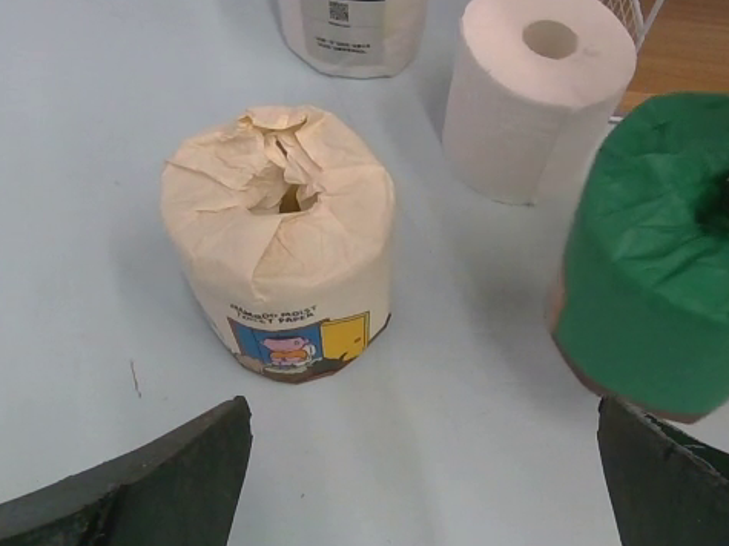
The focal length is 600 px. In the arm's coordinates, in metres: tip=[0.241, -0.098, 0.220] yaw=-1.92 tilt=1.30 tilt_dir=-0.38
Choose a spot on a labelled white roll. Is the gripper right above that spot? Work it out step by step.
Labelled white roll: at (353, 19)
Spot straight below the gripper: (385, 518)
Error right in the picture ≈ -0.034 m
Error up in the picture ≈ 0.331 m
Picture right, in the arm's axes = (cos(yaw), sin(yaw)) = (cos(-1.92), sin(-1.92)) = (-0.342, -0.940)
Picture up, in the arm's axes = (-sin(yaw), cos(yaw)) = (0.940, -0.342)
Move = error right * picture right + error up * picture up = -0.034 * (-0.342, -0.940) + 0.331 * (0.940, -0.342) = (0.323, -0.081) m
New position = tip + move = (0.241, -0.098) + (0.323, -0.081) = (0.564, -0.179) m
Length of the move = sqrt(0.323^2 + (-0.081)^2) = 0.333 m
Lined up (within 0.02 m)? 0.333 >= 0.02, so no
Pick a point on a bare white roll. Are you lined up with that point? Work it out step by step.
Bare white roll: at (544, 68)
Spot straight below the gripper: (385, 518)
Error right in the picture ≈ 0.084 m
Error up in the picture ≈ 0.251 m
Picture right, in the arm's axes = (cos(yaw), sin(yaw)) = (cos(-1.92), sin(-1.92)) = (-0.342, -0.940)
Picture up, in the arm's axes = (-sin(yaw), cos(yaw)) = (0.940, -0.342)
Move = error right * picture right + error up * picture up = 0.084 * (-0.342, -0.940) + 0.251 * (0.940, -0.342) = (0.207, -0.165) m
New position = tip + move = (0.241, -0.098) + (0.207, -0.165) = (0.448, -0.263) m
Length of the move = sqrt(0.207^2 + (-0.165)^2) = 0.265 m
Lined up (within 0.02 m)? 0.265 >= 0.02, so no
